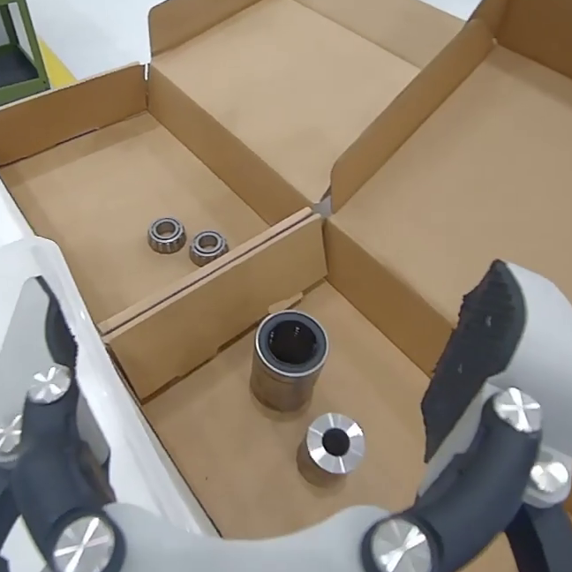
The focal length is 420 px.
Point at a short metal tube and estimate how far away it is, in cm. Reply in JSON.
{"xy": [289, 347], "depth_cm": 31.1}
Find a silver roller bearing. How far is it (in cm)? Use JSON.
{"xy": [164, 234], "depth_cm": 42.7}
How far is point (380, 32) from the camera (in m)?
0.470
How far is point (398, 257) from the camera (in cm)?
33.1
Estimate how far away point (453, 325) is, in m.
0.303
